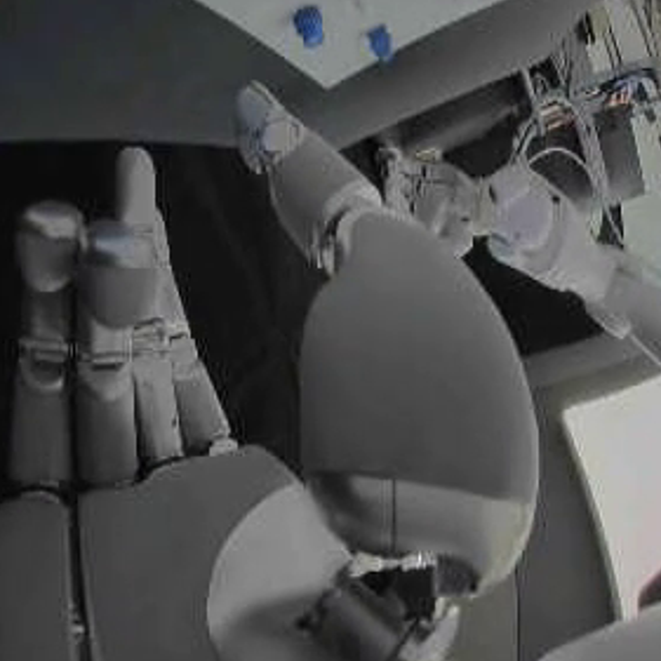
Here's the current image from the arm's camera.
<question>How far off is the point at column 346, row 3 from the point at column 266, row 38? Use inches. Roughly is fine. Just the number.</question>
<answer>3</answer>
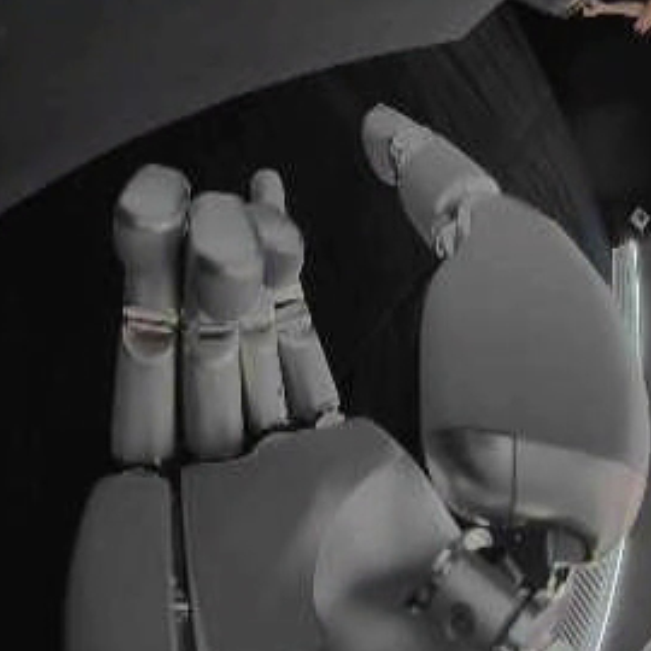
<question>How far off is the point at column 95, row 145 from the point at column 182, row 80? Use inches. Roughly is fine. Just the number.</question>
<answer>4</answer>
